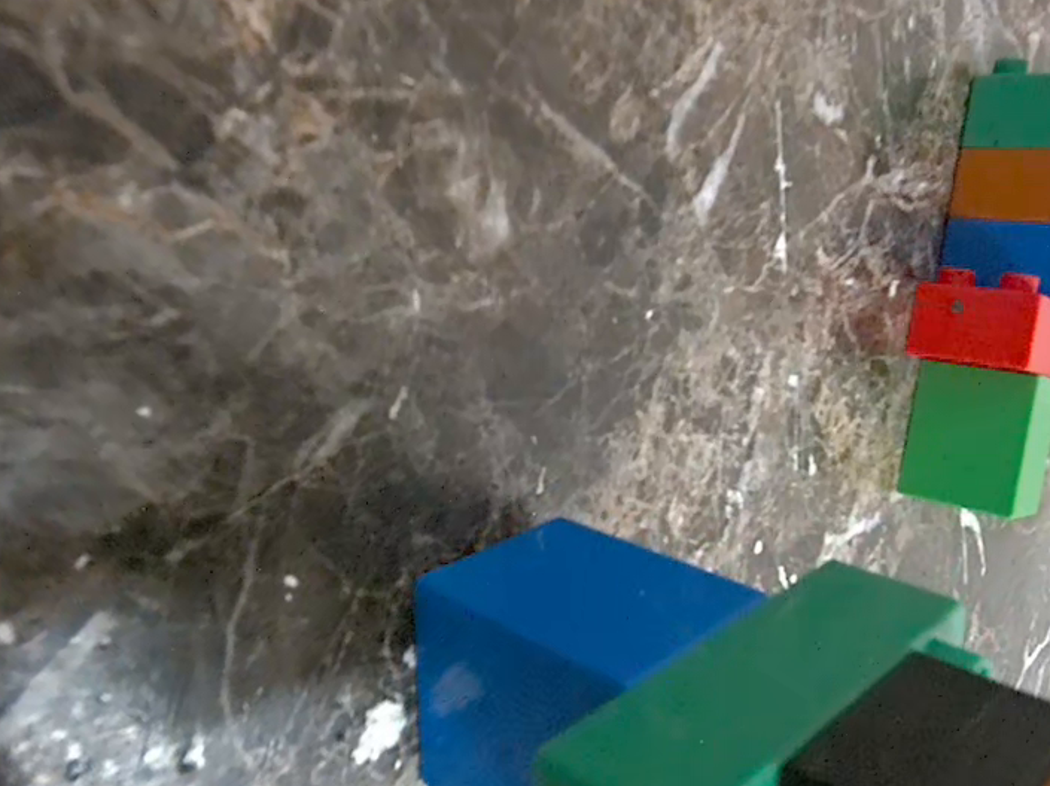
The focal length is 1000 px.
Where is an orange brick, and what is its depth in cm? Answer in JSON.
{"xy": [1006, 185], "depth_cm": 28.4}
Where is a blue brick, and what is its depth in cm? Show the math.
Position in the image: (548, 620)
Edge pixels: (424, 776), (632, 544)
Apparent size = √((632 − 424)² + (776 − 544)²) = 312 px
Physical size ≈ 4.4 cm
Distance = focal length × physical size ÷ apparent size = 1000 × 4.4 ÷ 312 = 14.1 cm
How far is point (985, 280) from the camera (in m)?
0.288
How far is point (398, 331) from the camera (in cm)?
13.2
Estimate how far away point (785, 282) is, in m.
0.219
